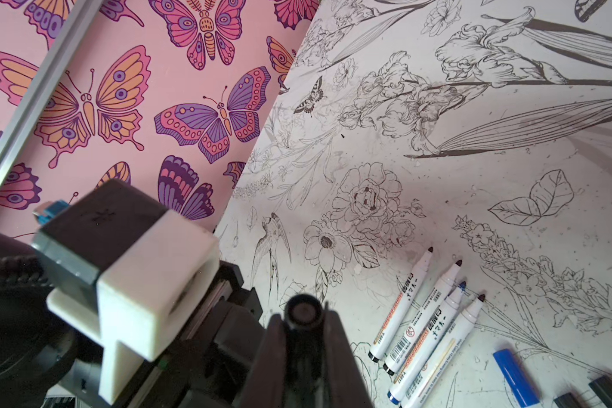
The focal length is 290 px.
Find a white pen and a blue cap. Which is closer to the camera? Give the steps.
White pen: pixel (417, 275), depth ~ 29.9 cm
Blue cap: pixel (523, 392), depth ~ 21.5 cm
Comparison: 21.5 < 29.9
Answer: blue cap
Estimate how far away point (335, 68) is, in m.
0.562
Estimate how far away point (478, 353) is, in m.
0.250
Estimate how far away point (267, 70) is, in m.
0.743
